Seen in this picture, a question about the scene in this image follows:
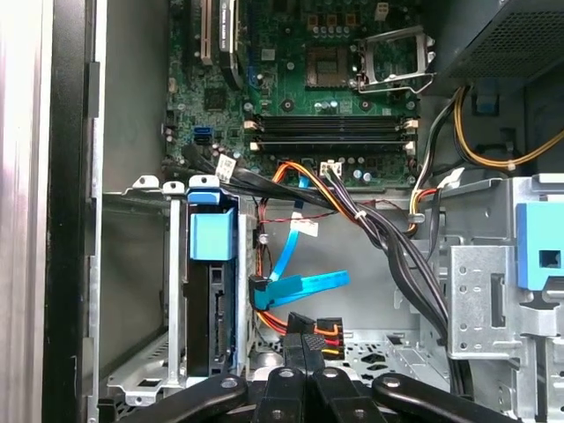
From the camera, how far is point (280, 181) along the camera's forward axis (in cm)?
29.9

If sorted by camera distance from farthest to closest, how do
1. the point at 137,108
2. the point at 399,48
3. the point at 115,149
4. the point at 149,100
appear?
1. the point at 399,48
2. the point at 149,100
3. the point at 137,108
4. the point at 115,149

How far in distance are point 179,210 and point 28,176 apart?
0.272 meters

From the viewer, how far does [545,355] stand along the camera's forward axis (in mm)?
182

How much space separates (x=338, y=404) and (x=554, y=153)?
1.051ft

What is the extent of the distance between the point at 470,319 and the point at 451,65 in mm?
207

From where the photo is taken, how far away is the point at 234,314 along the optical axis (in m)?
0.213

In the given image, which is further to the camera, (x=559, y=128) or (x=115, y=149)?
(x=559, y=128)

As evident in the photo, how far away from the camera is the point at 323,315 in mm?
348

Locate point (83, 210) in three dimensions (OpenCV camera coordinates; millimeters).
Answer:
(-106, -3, 187)

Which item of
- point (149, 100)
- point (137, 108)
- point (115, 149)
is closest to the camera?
point (115, 149)

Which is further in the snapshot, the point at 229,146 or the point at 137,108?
the point at 229,146

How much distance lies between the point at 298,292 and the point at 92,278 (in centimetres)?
12.7

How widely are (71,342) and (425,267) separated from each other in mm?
223

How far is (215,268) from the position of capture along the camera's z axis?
0.662 ft

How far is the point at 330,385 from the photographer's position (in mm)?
106

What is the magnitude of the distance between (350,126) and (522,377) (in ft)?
0.763

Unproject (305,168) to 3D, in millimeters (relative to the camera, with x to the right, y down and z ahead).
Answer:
(21, -39, 294)

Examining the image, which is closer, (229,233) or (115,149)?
(229,233)

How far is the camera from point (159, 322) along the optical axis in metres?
0.334

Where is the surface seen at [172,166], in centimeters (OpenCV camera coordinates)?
(-9.4, -4.3, 30.5)

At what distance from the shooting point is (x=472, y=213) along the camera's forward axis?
9.05 inches

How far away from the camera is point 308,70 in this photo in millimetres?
339
